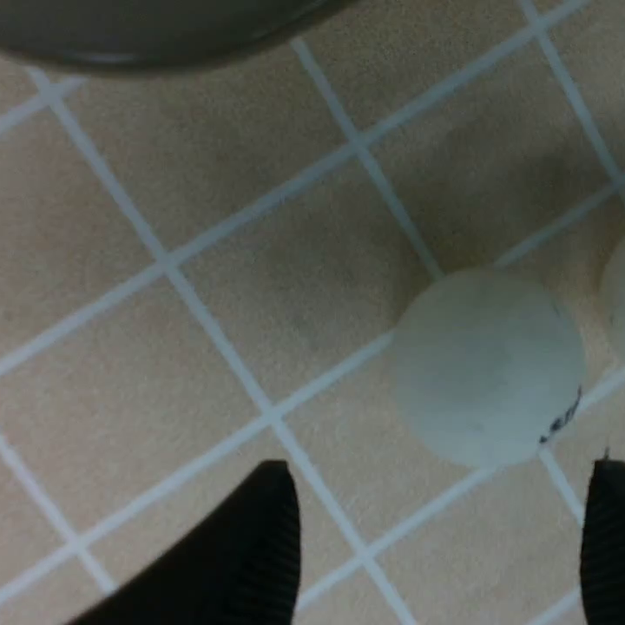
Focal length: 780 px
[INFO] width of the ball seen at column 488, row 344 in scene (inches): 1.4
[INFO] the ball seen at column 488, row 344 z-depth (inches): 5.6
